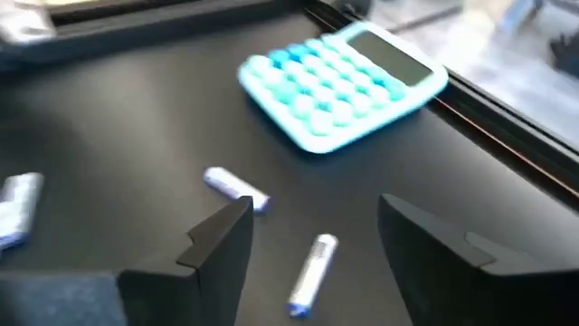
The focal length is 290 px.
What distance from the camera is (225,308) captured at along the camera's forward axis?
74mm

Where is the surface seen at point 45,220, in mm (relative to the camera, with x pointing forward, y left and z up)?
(169, 140, -32)

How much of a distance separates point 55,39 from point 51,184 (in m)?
0.156

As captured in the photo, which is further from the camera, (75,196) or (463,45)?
(463,45)

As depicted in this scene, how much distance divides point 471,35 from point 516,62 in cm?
40.9

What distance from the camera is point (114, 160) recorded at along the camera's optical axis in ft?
0.656

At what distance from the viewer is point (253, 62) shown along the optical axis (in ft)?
0.829

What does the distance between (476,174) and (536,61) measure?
269.0 centimetres

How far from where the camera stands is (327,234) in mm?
177

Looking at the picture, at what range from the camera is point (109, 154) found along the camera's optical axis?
0.667ft

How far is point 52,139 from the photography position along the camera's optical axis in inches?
8.21

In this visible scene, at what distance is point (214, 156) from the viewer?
0.209 metres

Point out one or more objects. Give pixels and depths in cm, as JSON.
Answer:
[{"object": "calculator", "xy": [339, 83], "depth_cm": 24.5}]

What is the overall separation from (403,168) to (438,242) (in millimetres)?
153

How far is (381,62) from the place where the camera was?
10.63 inches

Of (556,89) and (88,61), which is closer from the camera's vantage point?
(88,61)

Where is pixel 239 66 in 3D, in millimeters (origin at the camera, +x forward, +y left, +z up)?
(283, 47, 94)

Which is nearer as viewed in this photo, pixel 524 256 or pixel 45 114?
pixel 524 256
